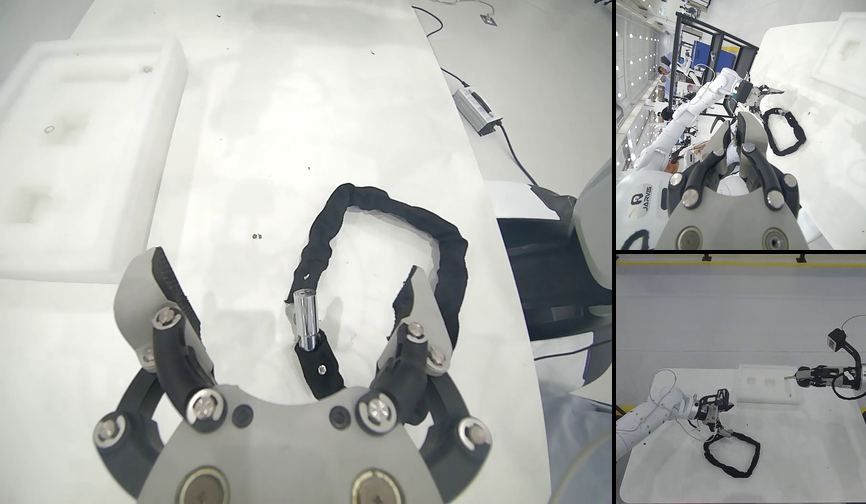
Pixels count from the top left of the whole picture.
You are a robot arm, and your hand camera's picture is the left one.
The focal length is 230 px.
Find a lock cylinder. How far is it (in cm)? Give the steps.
Pixel: (306, 319)
Opposite edges: (303, 288), (309, 350)
Span in pixels = sqrt((309 - 303)^2 + (350 - 288)^2) = 62 px
True span ≈ 5.0 cm
Depth = focal length * true span / span in pixels = 230 * 5.0 / 62 = 18.5 cm
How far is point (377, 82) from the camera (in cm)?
32.7
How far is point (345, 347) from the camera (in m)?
0.212
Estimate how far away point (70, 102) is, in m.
0.237
